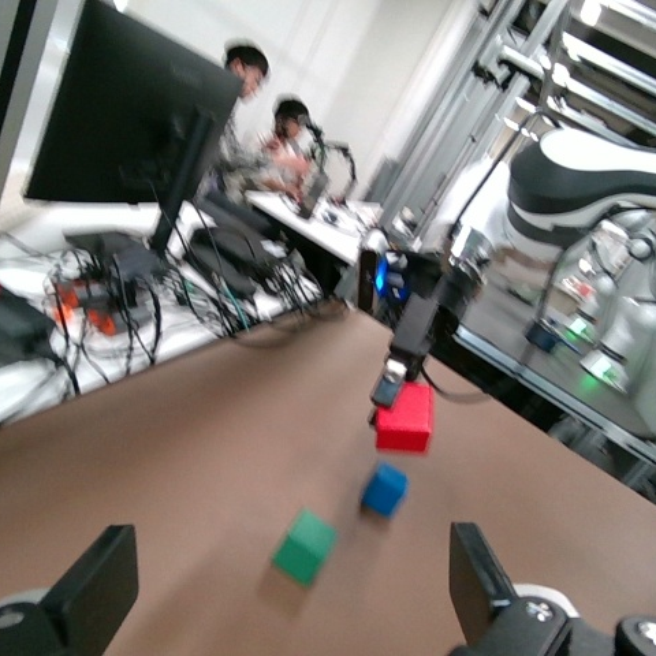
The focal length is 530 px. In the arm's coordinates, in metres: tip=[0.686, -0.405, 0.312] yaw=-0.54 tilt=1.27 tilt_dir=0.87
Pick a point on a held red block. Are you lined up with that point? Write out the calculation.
Held red block: pixel (407, 416)
Where the gripper would land if it went straight down: below the picture
Gap right in the picture ≈ 0.175 m
Gap up in the picture ≈ 0.359 m
Picture right, in the arm's axes = (cos(yaw), sin(yaw)) = (cos(-0.54), sin(-0.54)) = (0.858, -0.514)
Picture up, in the arm's axes = (-sin(yaw), cos(yaw)) = (0.514, 0.858)
Move = gap right × picture right + gap up × picture up = 0.175 × (0.858, -0.514) + 0.359 × (0.514, 0.858) = (0.335, 0.218) m
New position = tip + move = (0.686, -0.405) + (0.335, 0.218) = (1.021, -0.187) m
Length of the move = √(0.335² + 0.218²) = 0.400 m
Lined up (within 0.02 m)? 0.400 ≥ 0.02, so no
